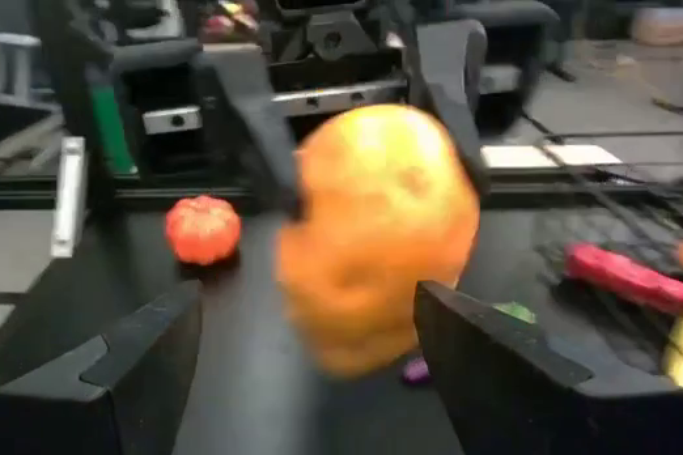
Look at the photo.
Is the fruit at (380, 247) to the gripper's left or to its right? Looks like right.
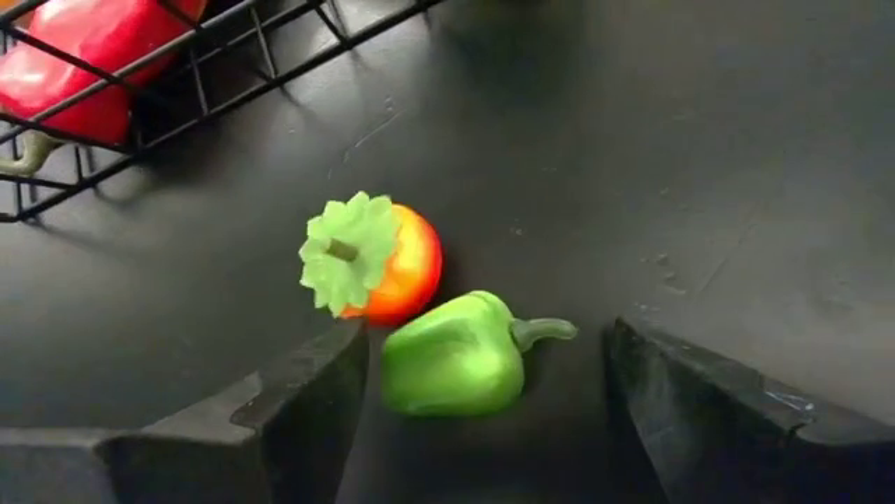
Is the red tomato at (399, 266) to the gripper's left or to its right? Looks like left.
